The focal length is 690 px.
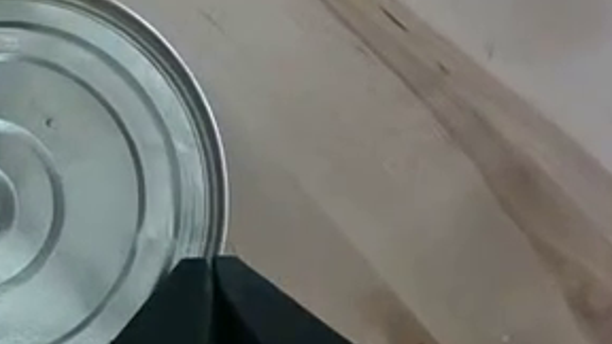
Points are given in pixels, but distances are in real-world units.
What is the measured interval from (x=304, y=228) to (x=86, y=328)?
2.33 inches

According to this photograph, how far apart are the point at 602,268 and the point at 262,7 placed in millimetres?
96

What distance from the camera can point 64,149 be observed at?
0.408 ft

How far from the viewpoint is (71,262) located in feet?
0.400

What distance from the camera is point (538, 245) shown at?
167 mm

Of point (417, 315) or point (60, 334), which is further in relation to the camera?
point (417, 315)

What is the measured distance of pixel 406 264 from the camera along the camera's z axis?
0.533 feet

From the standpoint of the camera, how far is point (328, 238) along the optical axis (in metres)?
0.161

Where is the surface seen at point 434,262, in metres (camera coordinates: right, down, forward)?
(0.027, 0.020, 0.163)

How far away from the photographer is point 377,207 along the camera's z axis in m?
0.164

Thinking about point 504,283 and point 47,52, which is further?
point 504,283

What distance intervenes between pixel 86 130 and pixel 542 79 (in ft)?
0.354

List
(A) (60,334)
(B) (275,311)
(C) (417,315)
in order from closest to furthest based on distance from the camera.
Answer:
1. (B) (275,311)
2. (A) (60,334)
3. (C) (417,315)

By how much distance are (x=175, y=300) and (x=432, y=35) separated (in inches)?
4.37

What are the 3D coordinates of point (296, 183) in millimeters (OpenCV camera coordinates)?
(-3, 3, 163)

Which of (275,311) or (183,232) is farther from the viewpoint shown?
(183,232)

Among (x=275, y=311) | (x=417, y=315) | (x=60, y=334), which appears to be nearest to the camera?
(x=275, y=311)

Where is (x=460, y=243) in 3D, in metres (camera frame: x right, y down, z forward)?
(0.033, 0.016, 0.165)

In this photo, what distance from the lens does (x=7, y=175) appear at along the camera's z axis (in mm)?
121

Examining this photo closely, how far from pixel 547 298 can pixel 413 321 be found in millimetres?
29

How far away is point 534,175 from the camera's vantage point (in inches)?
6.71

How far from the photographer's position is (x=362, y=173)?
0.543 feet

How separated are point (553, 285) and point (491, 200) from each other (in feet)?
0.073
